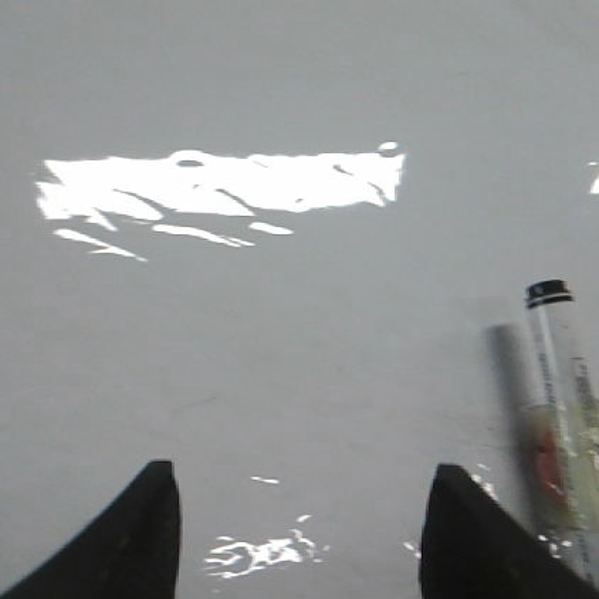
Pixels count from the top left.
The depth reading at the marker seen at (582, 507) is 9 inches.
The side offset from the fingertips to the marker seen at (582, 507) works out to 4 inches to the right.
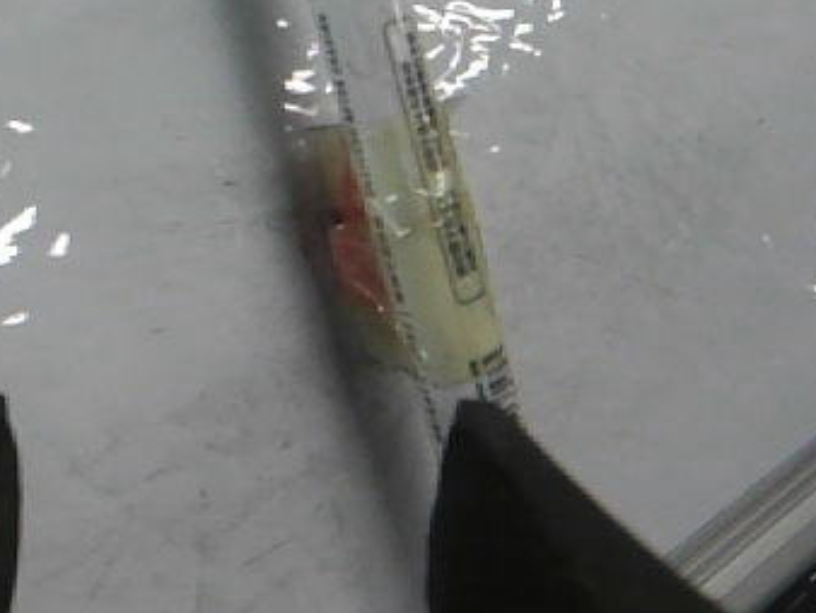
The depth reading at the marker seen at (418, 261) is 7 inches.
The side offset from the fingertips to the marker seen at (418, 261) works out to 1 inch to the right.
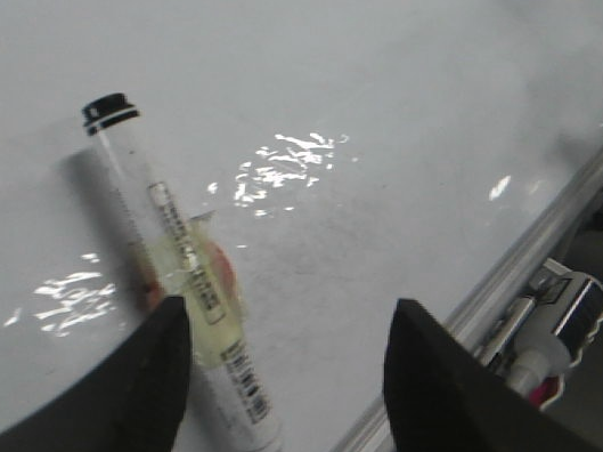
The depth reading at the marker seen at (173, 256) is 6 inches.
